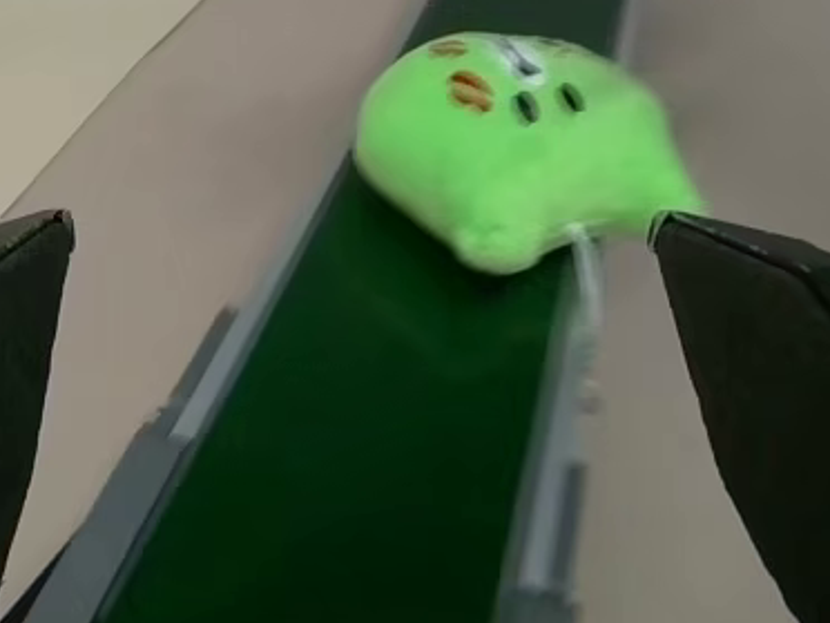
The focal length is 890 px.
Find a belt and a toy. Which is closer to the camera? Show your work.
Belt: at (400, 472), depth: about 22.1 cm
Toy: at (518, 152), depth: about 25.2 cm
Compare the depths: 22.1 < 25.2
Closer to the camera: belt
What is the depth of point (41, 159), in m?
0.39
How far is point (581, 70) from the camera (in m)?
0.27
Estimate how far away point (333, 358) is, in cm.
24.6
